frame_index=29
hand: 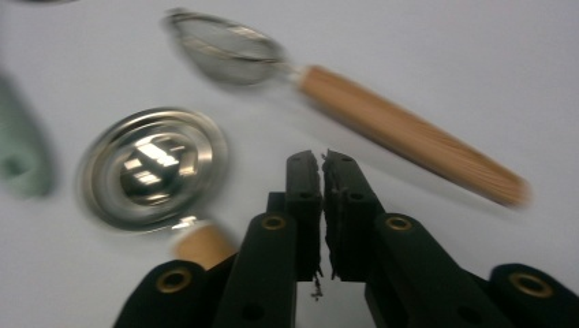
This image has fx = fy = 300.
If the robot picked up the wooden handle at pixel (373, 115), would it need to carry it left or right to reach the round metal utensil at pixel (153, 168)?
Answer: Left
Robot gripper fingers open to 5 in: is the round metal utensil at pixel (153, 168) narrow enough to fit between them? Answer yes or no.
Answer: Yes
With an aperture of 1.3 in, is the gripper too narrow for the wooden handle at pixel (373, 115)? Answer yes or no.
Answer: No
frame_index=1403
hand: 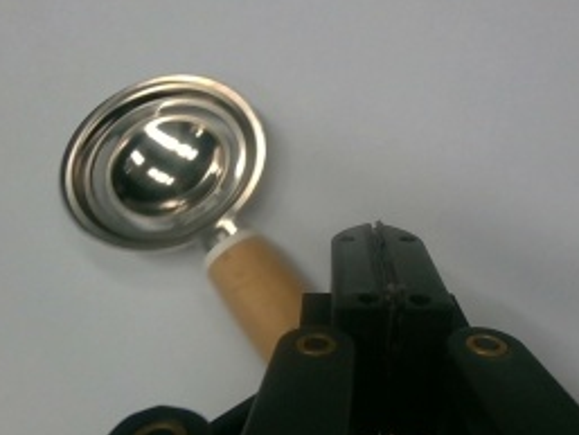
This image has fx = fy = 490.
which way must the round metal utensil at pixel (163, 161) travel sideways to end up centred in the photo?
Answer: Right
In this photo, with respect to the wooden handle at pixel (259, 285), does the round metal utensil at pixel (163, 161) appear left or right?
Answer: Left
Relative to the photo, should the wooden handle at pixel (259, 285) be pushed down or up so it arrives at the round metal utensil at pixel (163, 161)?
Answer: Up
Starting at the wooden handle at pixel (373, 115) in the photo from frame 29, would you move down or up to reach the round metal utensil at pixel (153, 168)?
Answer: Down
